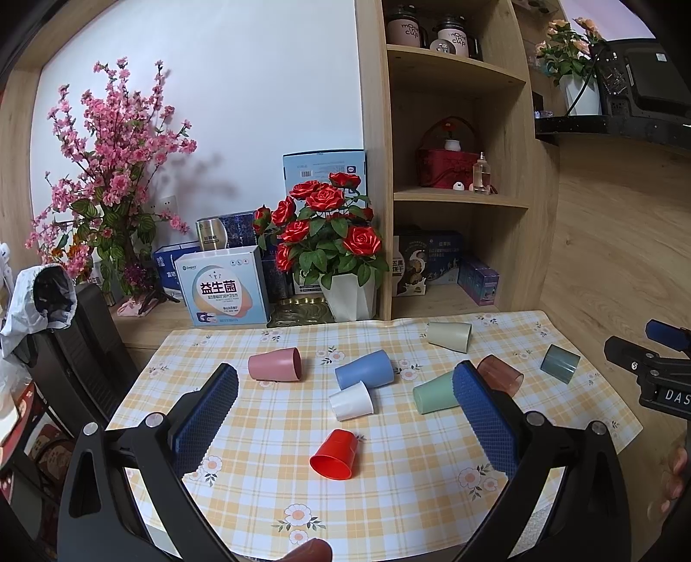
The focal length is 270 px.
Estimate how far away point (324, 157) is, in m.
0.79
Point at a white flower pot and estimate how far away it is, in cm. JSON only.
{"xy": [351, 303], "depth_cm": 69.7}
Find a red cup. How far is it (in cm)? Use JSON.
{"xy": [334, 457], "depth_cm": 31.3}
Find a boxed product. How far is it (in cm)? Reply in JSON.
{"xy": [224, 289], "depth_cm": 74.2}
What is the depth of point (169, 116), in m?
0.73
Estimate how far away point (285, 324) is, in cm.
78.7
